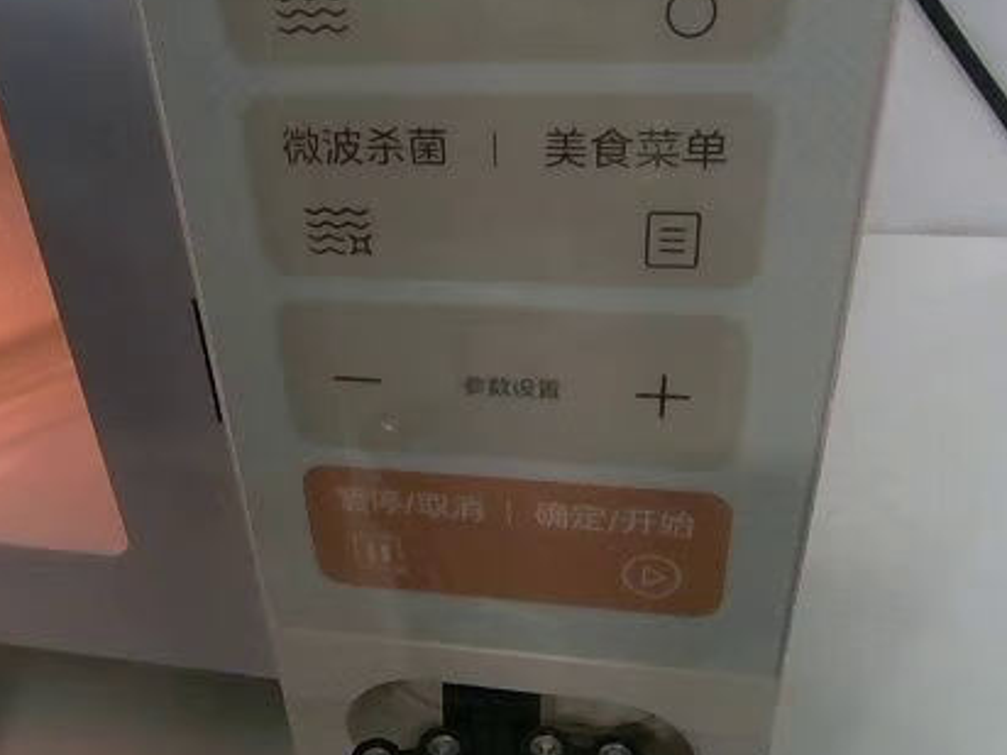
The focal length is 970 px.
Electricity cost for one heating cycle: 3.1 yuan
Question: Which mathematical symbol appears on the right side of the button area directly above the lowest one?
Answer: A plus sign appears there.

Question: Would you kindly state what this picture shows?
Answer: The picture shows the control panel of what appears to be a microwave oven, with Chinese labels and simple icons.

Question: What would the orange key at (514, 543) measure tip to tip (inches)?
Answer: Around 2.3 in

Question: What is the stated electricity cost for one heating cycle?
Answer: 3.1 yuan

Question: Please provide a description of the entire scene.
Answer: The photo shows a close view of an appliance control panel labelled in Chinese, with several grey-beige button areas and an orange one at the bottom. To the left is a grey door frame with a window glowing orange, and to the right are pale surfaces with a dark cable in the upper corner. Part of a black mechanism with screws is visible at the bottom edge.

